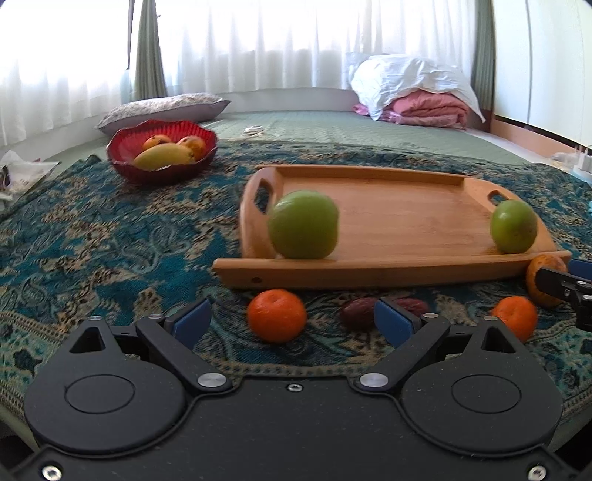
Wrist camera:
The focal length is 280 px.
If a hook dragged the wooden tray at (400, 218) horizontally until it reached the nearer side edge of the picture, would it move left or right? right
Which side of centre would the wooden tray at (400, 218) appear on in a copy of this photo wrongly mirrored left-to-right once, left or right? left
